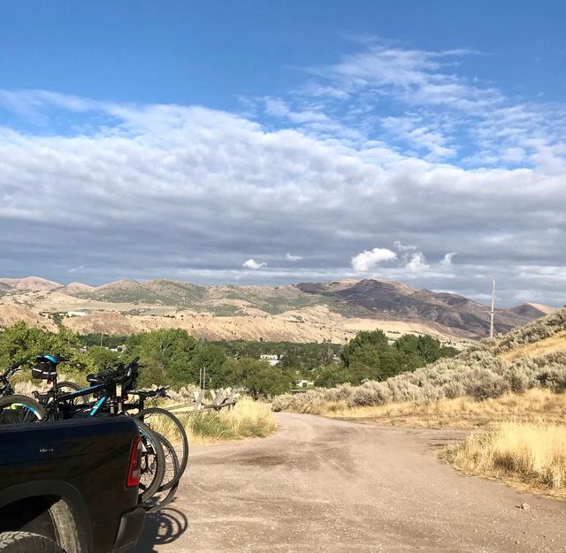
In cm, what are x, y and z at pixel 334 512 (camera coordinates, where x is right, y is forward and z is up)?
(69, 748, -314)

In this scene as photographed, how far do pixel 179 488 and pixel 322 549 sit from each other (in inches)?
124

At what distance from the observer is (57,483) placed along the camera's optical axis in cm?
348

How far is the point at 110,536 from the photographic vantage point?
3922mm

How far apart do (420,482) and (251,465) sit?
316 centimetres

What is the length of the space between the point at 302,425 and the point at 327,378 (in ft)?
142

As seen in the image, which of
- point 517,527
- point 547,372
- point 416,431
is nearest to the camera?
point 517,527

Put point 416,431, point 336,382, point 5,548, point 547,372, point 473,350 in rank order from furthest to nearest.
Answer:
1. point 336,382
2. point 473,350
3. point 547,372
4. point 416,431
5. point 5,548

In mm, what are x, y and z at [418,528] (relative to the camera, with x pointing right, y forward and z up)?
(1648, 6852, -3066)

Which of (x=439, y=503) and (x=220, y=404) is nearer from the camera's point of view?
(x=439, y=503)

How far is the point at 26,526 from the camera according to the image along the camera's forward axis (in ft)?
11.7

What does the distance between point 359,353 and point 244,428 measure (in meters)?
48.9

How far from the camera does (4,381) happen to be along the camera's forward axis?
7.49m

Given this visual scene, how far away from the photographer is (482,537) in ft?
21.4

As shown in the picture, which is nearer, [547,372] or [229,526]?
[229,526]

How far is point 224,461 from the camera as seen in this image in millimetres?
11055

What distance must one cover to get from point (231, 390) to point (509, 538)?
46.8 ft

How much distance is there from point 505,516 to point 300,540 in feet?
9.96

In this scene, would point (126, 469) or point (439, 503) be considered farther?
point (439, 503)

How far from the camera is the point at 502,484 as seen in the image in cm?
943

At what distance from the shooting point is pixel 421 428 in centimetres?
1861

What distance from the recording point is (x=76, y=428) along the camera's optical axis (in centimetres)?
379

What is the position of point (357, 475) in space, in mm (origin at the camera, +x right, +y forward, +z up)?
(1356, 10242, -3620)
